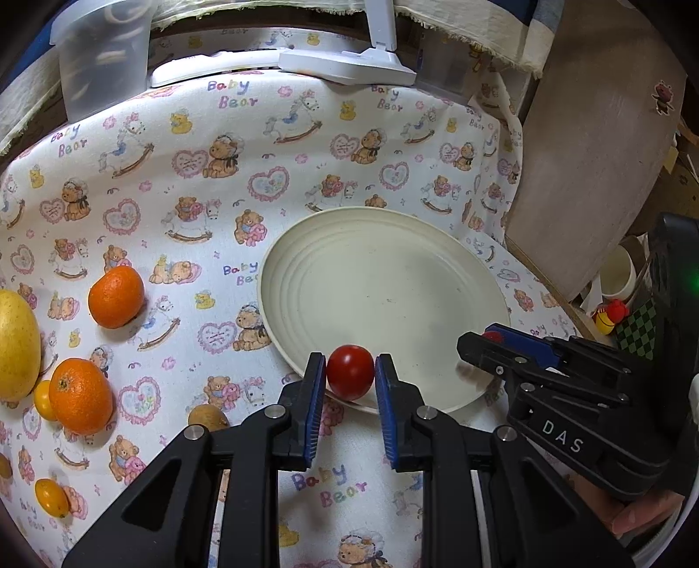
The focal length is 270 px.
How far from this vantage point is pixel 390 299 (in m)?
0.211

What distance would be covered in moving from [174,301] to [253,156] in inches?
5.13

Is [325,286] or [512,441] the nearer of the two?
[512,441]

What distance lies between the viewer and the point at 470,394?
0.471 ft

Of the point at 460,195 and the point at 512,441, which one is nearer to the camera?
the point at 512,441

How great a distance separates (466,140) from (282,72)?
0.705 ft

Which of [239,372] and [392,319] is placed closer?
[239,372]

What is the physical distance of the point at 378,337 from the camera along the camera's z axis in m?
0.186

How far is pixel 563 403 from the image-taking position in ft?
0.249

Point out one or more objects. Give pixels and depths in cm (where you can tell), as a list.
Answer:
- clear lidded tub (103, 57)
- cream plate (385, 280): 22.4 cm
- brownish little fruit (205, 416): 11.5 cm
- bright red cherry tomato (351, 377): 11.0 cm
- wooden board (599, 166)
- yellow apple (15, 345)

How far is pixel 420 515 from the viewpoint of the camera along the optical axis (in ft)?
0.369

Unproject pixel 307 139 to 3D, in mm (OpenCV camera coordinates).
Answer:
(-33, -125, 193)

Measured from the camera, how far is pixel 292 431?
7.0 cm

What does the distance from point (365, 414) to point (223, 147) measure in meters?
0.212

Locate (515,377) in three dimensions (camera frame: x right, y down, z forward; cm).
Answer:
(8.2, 4.2, 10.8)

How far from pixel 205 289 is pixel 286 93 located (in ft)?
0.538

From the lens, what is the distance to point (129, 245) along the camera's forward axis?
0.569ft

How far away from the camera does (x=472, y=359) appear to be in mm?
148
